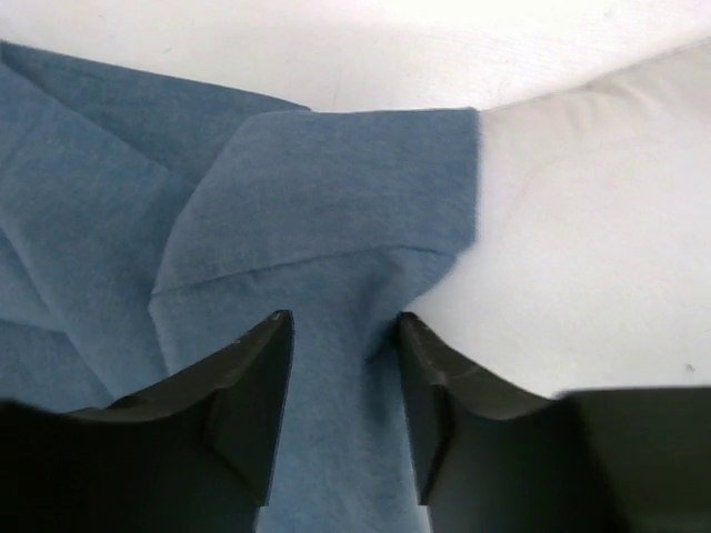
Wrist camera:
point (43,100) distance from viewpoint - 0.263m
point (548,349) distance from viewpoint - 0.299m
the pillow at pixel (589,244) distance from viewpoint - 0.296m
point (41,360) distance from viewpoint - 0.288m
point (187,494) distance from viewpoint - 0.068m
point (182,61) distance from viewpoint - 0.282m
